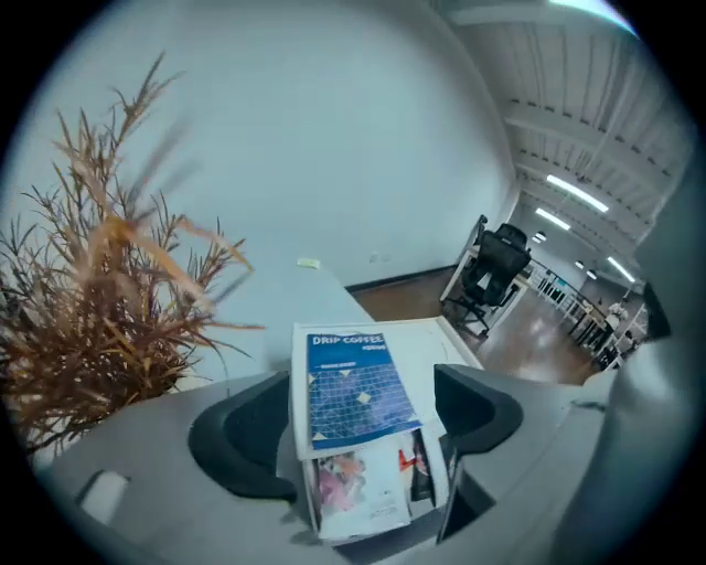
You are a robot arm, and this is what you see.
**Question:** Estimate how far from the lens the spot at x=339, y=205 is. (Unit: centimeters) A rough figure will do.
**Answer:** 102 centimeters.

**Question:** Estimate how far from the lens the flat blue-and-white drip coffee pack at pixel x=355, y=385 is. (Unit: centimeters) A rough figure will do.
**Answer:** 14 centimeters.

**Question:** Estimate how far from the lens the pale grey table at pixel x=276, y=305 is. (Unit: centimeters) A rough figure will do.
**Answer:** 30 centimeters.

